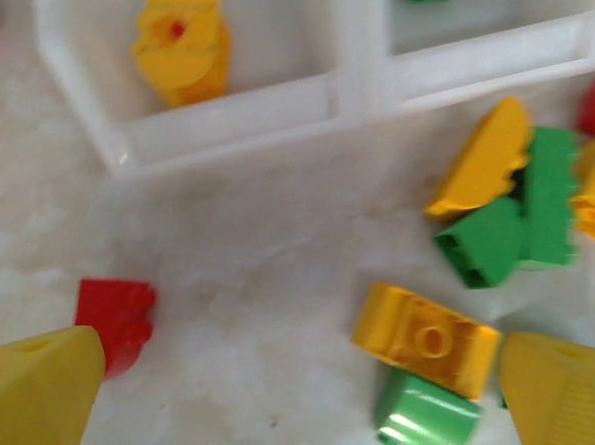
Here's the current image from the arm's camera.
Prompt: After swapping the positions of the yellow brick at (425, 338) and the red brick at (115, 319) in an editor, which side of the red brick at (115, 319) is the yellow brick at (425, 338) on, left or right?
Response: left

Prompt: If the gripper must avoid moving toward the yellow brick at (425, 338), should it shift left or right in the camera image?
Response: left

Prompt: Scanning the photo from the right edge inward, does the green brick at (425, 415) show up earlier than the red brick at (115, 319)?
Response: yes

